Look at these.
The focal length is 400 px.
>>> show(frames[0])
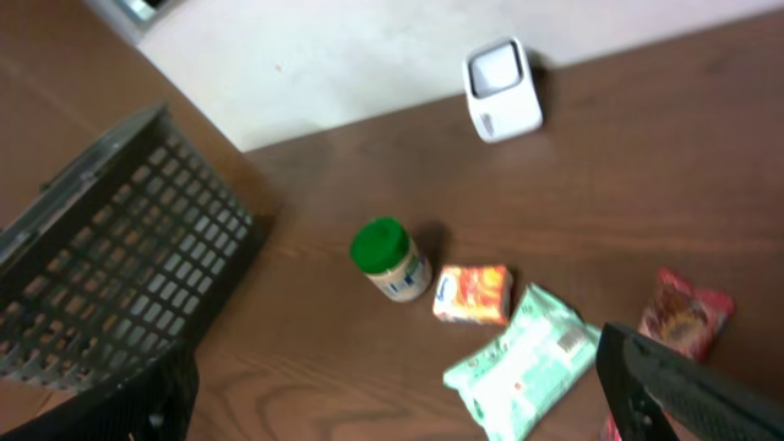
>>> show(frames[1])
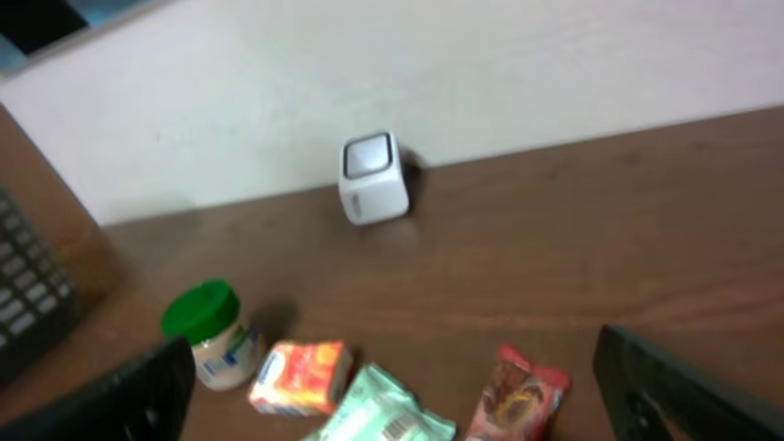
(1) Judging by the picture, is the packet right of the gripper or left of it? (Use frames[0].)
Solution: right
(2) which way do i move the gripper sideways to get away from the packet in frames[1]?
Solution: left
